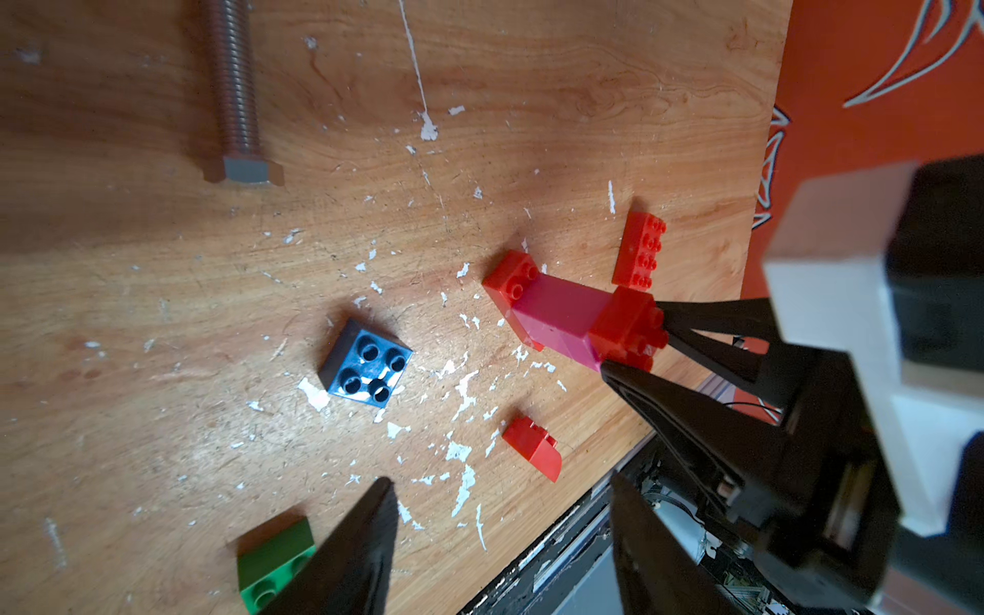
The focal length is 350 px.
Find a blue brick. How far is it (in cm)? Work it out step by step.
Pixel: (364, 368)
Edge pixels: (332, 349), (395, 384)
Size in pixels = √((395 - 332)² + (384 - 349)²) = 72 px
Real size ≈ 3.5 cm
Distance = focal length × real size / size in pixels = 350 × 3.5 / 72 = 17.0 cm
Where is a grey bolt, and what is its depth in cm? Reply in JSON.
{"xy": [244, 167], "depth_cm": 12.0}
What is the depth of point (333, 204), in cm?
16.0
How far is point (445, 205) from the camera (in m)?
0.20
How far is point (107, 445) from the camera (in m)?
0.13
